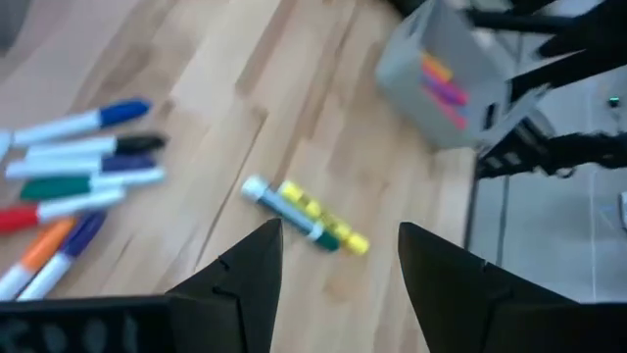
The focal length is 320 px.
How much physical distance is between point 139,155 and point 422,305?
0.242 metres

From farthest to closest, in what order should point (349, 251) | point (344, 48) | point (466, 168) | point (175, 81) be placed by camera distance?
point (466, 168) → point (344, 48) → point (349, 251) → point (175, 81)

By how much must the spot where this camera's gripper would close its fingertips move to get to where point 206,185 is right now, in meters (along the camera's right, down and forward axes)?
(-0.108, -0.014, 0.173)

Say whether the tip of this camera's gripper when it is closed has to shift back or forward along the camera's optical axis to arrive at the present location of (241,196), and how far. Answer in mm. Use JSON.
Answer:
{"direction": "forward", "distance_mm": 190}

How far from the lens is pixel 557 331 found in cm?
4.5

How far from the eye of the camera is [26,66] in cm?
22.4

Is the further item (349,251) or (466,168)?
(466,168)

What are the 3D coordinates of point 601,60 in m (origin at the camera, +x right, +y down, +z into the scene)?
(0.415, -0.174, 0.458)

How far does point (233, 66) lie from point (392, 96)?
22.5 cm

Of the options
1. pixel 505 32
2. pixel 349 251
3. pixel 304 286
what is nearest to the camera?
pixel 304 286

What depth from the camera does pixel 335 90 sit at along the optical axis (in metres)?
0.390

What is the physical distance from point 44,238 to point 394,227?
1.137 ft

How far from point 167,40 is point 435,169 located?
0.388 m

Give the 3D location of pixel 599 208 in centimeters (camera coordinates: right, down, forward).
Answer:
(306.9, 31.1, 340.6)

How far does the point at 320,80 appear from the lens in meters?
0.379

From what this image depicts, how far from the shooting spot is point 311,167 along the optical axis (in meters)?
0.351

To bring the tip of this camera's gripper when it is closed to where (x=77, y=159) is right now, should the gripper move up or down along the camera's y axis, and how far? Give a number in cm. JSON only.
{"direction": "up", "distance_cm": 3.4}

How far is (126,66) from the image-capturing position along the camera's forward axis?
0.261 m

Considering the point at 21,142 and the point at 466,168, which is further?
the point at 466,168

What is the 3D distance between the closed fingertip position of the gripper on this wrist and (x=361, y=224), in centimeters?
27.6

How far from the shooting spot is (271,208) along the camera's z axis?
0.304 metres

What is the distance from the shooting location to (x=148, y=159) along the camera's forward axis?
0.252 metres

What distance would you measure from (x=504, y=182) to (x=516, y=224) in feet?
1.073

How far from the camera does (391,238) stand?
403 mm

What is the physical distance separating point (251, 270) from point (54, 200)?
220mm

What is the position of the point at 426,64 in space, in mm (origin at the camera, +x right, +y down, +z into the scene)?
(167, -175, 479)

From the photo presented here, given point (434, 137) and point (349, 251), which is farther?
point (434, 137)
